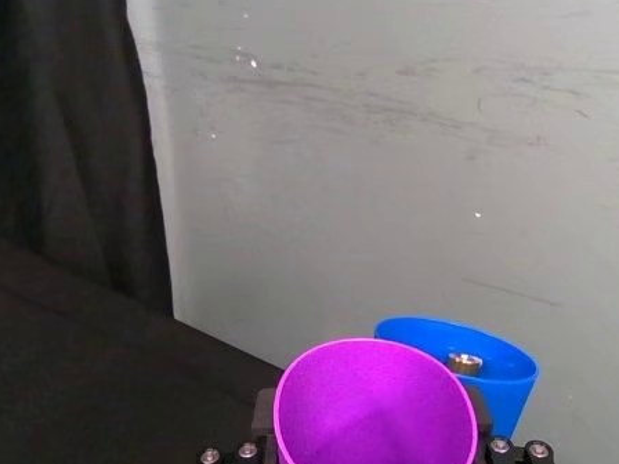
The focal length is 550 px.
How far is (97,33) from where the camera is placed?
73.3 centimetres

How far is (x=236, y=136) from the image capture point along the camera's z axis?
0.781m

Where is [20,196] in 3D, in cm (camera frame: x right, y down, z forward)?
(-40.0, -4.9, 76.2)

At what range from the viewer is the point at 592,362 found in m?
0.612

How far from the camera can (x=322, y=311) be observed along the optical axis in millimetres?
831

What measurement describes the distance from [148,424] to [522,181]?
0.433 metres

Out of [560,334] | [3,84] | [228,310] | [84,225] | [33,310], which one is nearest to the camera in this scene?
[33,310]

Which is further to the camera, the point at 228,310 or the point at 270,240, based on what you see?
the point at 228,310

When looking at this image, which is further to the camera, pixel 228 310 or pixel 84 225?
pixel 228 310

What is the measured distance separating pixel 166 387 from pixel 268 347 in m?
0.500

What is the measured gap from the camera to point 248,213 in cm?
83.3

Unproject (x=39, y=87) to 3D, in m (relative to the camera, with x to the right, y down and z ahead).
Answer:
(-0.358, -0.192, 0.730)

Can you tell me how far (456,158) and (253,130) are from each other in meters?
0.293

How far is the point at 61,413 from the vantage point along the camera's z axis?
0.426 metres

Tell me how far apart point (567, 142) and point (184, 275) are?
2.249 feet

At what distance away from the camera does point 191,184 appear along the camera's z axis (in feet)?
2.877

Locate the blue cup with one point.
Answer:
(495,376)

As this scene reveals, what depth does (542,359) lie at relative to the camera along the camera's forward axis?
2.129ft
